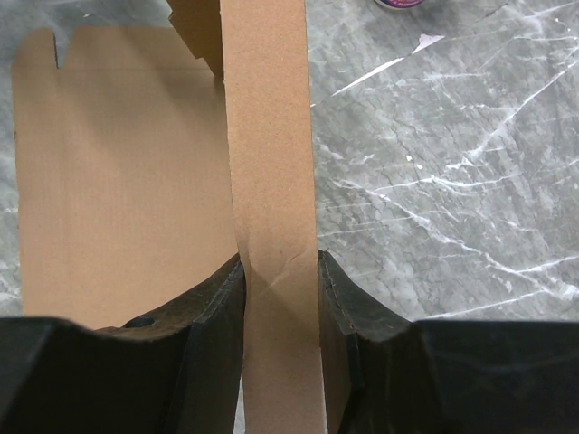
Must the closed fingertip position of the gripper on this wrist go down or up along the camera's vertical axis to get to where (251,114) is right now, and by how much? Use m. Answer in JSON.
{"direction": "up", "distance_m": 0.053}

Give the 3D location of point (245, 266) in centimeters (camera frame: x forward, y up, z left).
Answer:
(12.3, -1.8, 1.7)

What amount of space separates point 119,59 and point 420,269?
10.46 inches

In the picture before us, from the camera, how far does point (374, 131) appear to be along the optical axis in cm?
26.7

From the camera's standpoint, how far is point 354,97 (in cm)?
26.4

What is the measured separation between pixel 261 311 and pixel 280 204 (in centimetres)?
3.8

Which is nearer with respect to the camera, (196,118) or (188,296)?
(188,296)

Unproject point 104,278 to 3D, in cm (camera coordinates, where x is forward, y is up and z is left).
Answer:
(24.4, -4.4, 13.2)

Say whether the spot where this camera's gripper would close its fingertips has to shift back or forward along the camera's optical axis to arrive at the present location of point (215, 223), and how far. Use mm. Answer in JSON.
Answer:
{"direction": "forward", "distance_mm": 102}

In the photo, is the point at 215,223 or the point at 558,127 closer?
the point at 215,223

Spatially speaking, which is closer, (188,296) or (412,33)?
(188,296)

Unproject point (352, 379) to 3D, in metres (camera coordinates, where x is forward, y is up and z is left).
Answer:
(0.052, -0.024, -0.008)

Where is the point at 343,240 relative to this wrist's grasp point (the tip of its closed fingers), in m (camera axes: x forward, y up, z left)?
(0.116, 0.000, -0.040)

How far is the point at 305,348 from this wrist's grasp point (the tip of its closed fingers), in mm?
37

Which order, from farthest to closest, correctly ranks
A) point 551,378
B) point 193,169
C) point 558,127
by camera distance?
point 558,127, point 193,169, point 551,378

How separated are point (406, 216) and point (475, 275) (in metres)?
0.07

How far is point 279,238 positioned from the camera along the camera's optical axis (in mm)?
125

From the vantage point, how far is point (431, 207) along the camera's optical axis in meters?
0.27

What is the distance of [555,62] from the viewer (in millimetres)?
283

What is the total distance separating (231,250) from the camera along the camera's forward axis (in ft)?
0.83

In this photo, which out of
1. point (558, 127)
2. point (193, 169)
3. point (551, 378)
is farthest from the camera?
point (558, 127)

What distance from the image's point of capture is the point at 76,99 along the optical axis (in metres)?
0.24

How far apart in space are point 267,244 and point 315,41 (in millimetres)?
194

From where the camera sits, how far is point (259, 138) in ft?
0.40

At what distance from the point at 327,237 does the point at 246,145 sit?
15.4 centimetres

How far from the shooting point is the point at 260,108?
0.398ft
